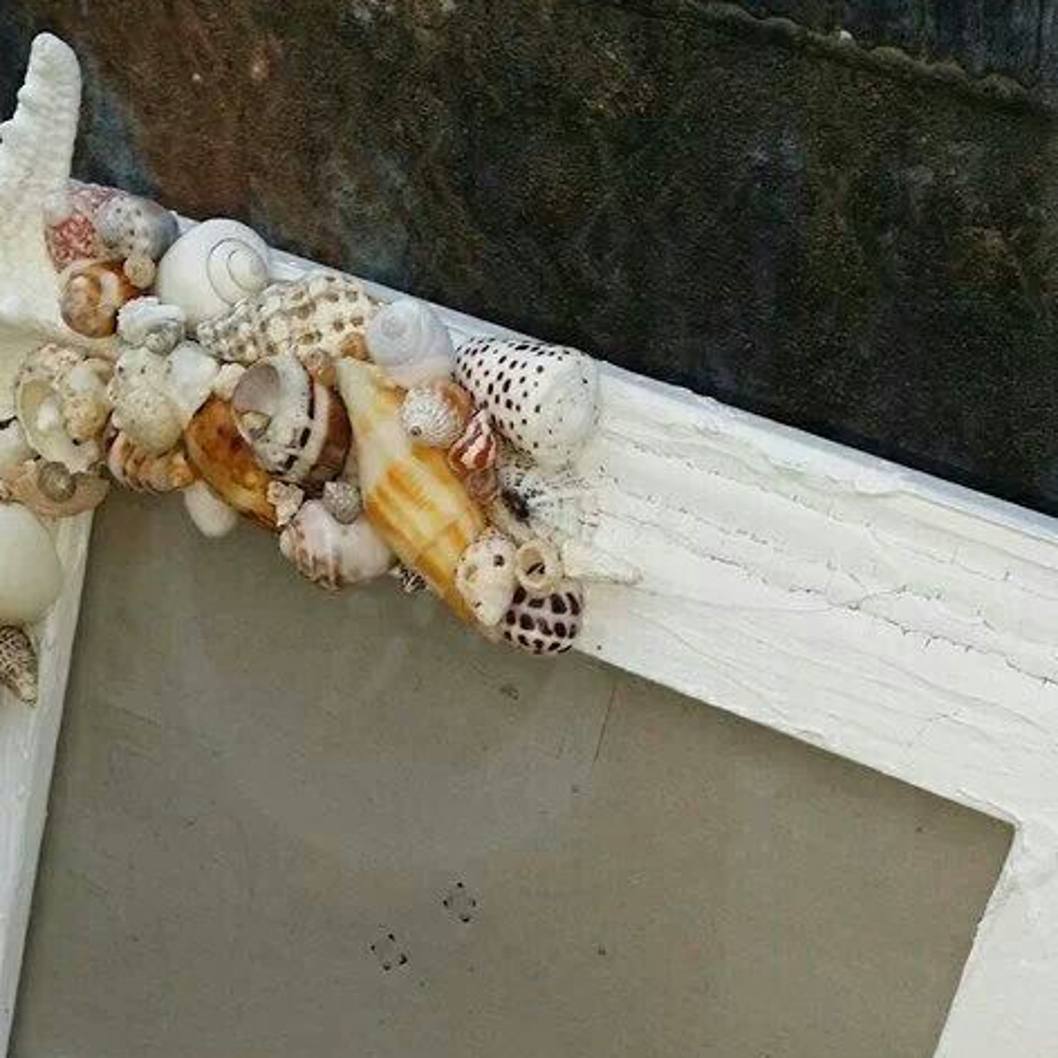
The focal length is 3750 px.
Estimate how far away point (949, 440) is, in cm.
66.4
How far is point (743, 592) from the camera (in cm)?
65.1
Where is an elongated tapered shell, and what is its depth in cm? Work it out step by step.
Position in the image: (409, 485)
Edge pixels: (348, 359), (474, 624)
Size in pixels = √((474 - 348)² + (624 - 359)²) = 293 px
Real size ≈ 5.2 cm
Distance from the camera = focal length × real size / size in pixels = 3750 × 5.2 / 293 = 66.6 cm
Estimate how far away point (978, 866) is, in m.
0.642
